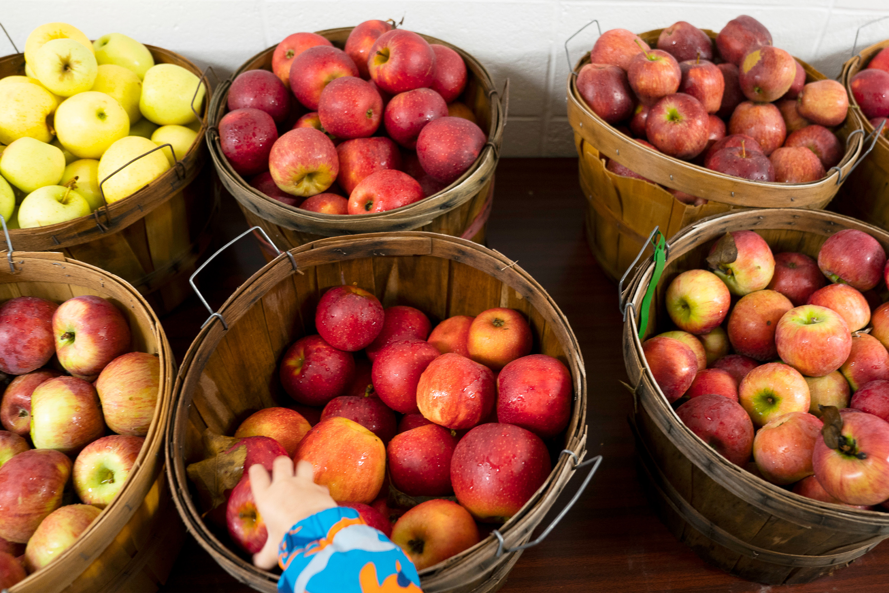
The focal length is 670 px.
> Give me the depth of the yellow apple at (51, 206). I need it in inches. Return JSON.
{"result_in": 28.0}
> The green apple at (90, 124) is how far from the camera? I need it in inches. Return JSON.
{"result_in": 30.5}
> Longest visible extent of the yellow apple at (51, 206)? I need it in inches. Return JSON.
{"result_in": 2.9}
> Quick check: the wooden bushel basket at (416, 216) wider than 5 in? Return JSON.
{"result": true}
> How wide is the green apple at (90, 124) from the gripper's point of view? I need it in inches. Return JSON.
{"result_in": 3.1}
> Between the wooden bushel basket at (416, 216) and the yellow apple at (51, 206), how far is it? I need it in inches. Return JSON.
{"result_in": 15.5}
